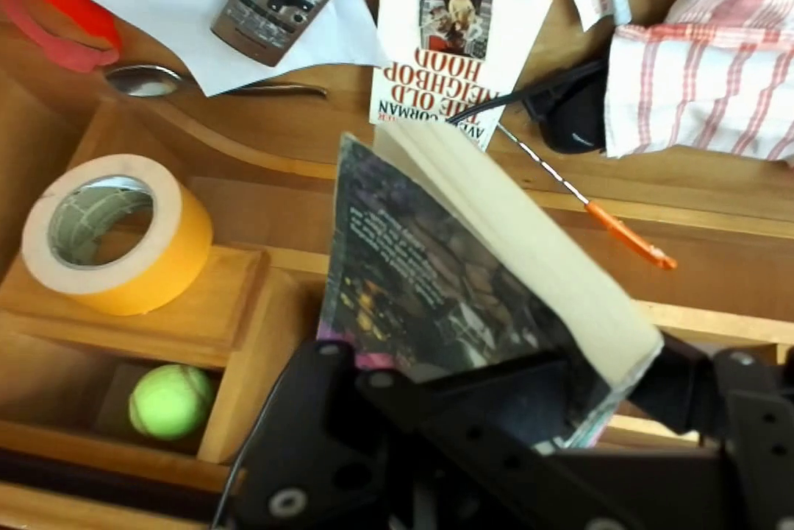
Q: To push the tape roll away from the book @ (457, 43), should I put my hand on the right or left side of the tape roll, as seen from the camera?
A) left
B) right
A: B)
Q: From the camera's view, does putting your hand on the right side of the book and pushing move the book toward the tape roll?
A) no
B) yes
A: B)
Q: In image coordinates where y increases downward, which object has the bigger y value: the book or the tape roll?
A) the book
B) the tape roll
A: B)
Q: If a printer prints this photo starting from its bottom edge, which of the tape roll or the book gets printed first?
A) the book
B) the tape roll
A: B)
